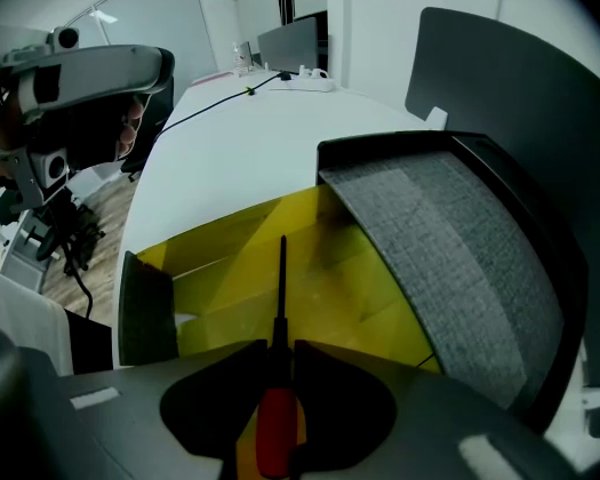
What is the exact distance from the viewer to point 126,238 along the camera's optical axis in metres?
0.17

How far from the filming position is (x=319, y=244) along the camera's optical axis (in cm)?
14.9

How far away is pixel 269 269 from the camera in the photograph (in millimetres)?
139

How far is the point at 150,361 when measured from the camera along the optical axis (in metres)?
0.07

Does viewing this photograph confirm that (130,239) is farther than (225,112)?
No

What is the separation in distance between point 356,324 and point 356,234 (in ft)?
0.25

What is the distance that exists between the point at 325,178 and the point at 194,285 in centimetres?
13.6

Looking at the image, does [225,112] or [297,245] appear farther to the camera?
[225,112]

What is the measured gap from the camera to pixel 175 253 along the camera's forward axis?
11.5 cm

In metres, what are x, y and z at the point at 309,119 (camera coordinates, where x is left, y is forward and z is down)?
(-0.022, 0.306, -0.235)

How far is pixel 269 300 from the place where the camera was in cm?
12.5

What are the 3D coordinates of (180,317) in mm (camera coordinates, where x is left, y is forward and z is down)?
(101, 116, 64)

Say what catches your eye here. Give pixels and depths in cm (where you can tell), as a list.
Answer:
- open drawer (223, 260): 14.3 cm
- screwdriver (273, 424)

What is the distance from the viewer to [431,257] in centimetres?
7.8

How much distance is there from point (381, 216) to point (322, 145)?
0.181ft

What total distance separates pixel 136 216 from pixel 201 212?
0.12m

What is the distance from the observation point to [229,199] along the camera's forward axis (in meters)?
0.19

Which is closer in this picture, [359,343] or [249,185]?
[359,343]
